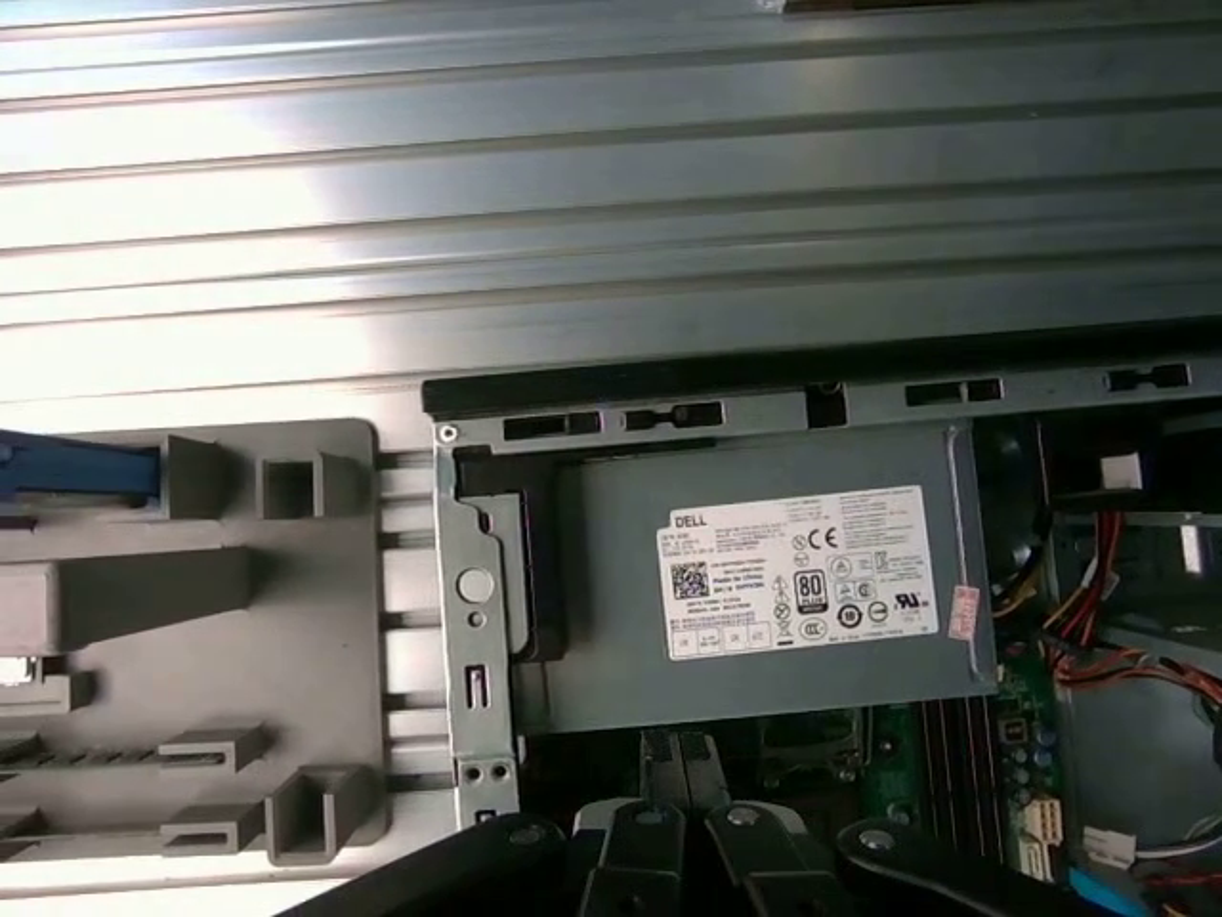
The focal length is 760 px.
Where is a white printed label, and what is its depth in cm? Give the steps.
Location: (804, 572)
Opposite edges: (663, 587), (929, 559)
Span in the image = √((929 - 663)² + (587 - 559)²) = 267 px
Real span ≈ 7.7 cm
Distance = focal length × real span / span in the image = 760 × 7.7 / 267 = 21.9 cm
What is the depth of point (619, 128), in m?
0.385
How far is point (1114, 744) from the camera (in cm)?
35.7
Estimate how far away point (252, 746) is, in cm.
35.7
